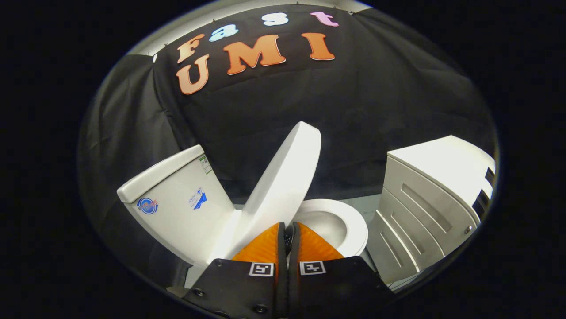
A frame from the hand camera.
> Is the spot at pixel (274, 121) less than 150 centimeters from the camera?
Yes
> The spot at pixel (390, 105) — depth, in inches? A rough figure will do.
29
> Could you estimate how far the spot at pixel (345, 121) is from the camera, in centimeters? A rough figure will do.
85
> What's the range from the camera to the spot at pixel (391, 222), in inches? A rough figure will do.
13
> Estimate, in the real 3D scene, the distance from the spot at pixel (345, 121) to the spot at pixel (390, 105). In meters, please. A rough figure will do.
0.41
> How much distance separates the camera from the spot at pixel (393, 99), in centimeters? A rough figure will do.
71
